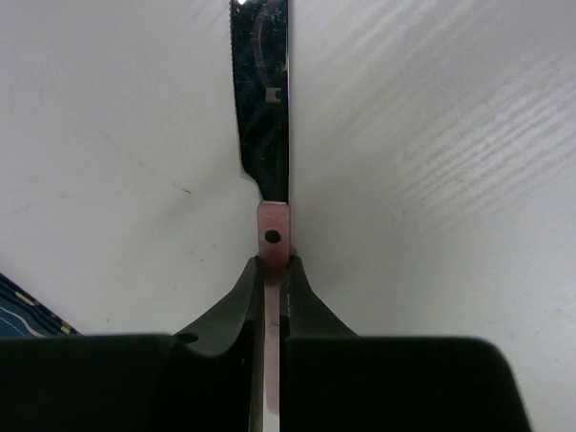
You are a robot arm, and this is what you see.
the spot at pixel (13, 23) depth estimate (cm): 12.6
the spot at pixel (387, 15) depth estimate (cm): 10.7
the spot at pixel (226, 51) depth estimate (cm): 11.9
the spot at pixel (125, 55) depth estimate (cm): 12.5
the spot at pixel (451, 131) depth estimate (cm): 11.9
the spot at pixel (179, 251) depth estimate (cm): 15.9
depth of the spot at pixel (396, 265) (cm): 14.5
